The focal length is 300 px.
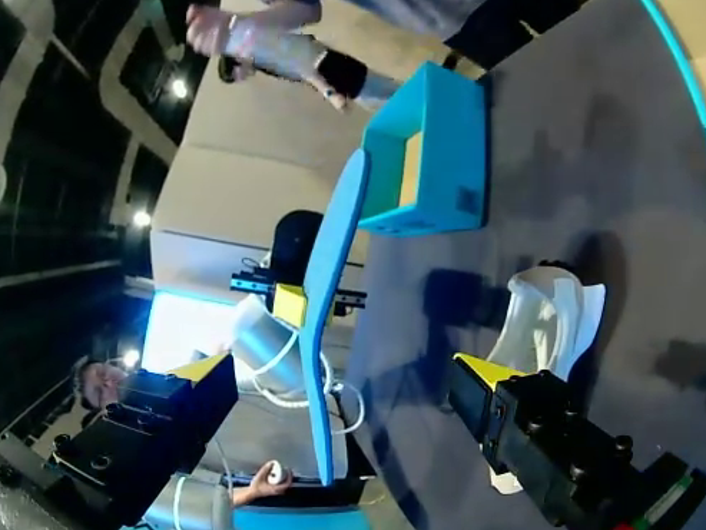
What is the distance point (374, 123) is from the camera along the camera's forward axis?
2.495ft

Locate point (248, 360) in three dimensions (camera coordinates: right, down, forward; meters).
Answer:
(-0.166, 0.155, 0.448)

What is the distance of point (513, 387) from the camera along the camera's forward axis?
77mm

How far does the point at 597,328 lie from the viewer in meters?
0.26

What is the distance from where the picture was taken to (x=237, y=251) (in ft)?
5.89

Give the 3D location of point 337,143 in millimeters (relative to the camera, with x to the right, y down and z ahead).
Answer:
(-111, -875, 2062)

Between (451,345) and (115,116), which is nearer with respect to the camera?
(451,345)

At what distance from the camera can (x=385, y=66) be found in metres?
1.97

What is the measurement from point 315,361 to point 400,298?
0.60 m

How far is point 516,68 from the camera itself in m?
0.41

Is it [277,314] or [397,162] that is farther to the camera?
[397,162]

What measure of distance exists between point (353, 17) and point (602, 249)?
7.182ft

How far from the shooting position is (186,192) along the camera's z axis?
174.0cm

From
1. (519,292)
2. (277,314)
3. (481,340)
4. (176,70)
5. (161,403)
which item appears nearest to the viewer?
(161,403)

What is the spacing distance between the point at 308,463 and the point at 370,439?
0.697ft

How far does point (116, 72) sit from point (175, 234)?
11.148 feet

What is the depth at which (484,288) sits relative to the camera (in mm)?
472
